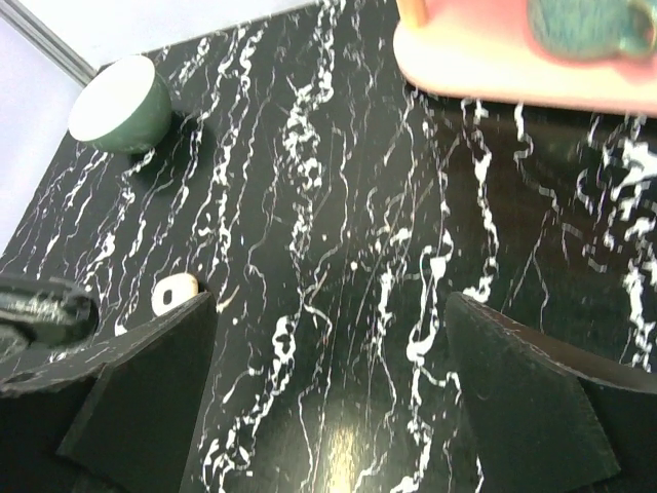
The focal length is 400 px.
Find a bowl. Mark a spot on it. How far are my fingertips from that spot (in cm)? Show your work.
Where the fingertips would meet: pixel (327, 303), depth ≈ 14.9 cm
Bowl: pixel (115, 108), depth ≈ 60.7 cm
Ahead = object depth − fingertip depth = 60.7 − 14.9 = 45.8 cm
Right of the fingertips ≈ -32.9 cm
Down from the fingertips ≈ -23.7 cm
Distance = √(ahead² + right² + down²) = √(45.8² + (-32.9)² + (-23.7)²) = 61.2 cm
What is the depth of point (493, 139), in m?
0.40
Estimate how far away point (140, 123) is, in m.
0.55
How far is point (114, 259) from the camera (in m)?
0.53
